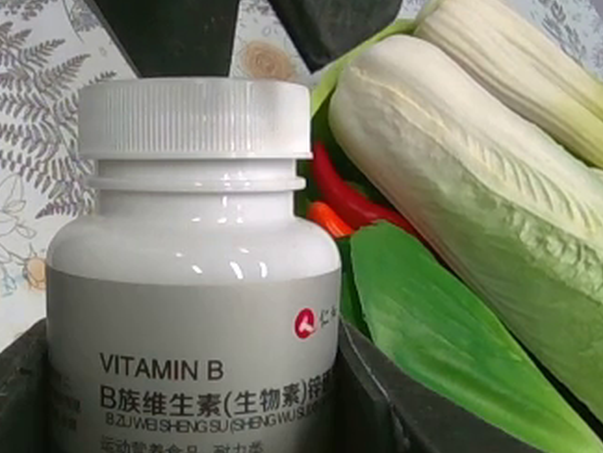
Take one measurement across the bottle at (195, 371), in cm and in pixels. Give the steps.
Actual size ≈ 4.4 cm
Edge pixels: (52, 371), (331, 371)
Size in the image = 331 - 52 = 279 px
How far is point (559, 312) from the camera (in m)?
0.31
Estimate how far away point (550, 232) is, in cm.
31.1
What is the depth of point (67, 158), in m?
0.41
